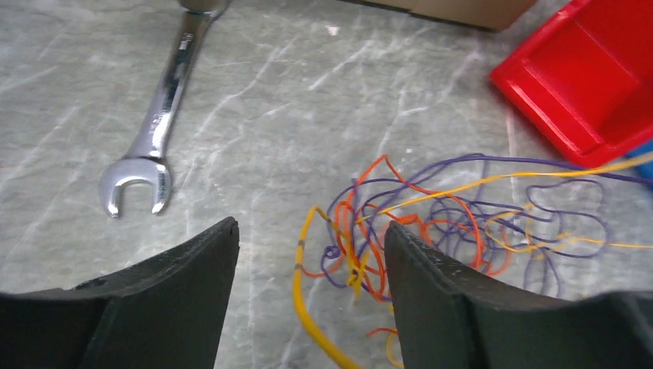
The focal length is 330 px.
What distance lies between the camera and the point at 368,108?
0.30 meters

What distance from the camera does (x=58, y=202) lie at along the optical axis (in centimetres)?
23.6

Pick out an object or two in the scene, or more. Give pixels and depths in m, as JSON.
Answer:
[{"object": "glossy red plastic bin", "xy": [592, 85], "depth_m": 0.342}, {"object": "sleek marbled grey table", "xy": [308, 101], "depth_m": 0.289}]

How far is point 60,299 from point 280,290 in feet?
0.66

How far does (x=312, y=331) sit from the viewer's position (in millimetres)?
239

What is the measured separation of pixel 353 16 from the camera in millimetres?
321

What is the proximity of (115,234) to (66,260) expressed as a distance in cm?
3.4

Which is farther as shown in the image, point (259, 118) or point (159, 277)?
point (259, 118)

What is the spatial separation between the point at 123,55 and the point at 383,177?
240 mm

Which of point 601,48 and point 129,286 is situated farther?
point 601,48

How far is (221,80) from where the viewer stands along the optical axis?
0.925ft

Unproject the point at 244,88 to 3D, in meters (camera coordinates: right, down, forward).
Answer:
(-0.069, -0.084, 0.283)

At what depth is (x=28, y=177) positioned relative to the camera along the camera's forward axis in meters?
0.24

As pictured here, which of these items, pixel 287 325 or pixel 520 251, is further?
pixel 520 251

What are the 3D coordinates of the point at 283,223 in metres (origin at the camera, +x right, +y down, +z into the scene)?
(-0.032, 0.028, 0.257)

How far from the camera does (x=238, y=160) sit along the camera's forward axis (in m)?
0.27

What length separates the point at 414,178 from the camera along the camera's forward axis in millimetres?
284

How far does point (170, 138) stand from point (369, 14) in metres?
0.22
